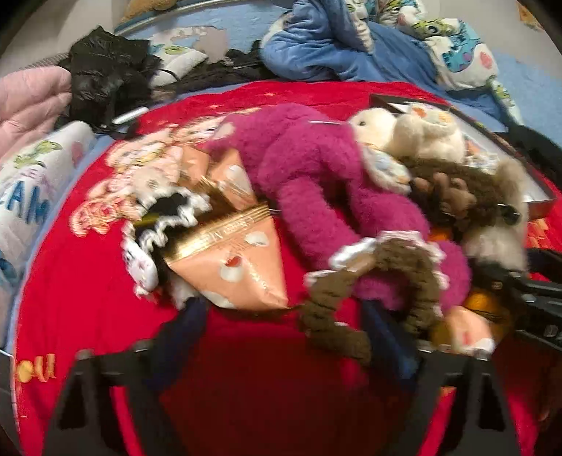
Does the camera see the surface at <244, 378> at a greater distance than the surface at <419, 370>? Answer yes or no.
Yes.
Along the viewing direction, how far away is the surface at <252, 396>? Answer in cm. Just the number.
8.0
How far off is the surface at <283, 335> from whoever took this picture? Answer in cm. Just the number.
10.2
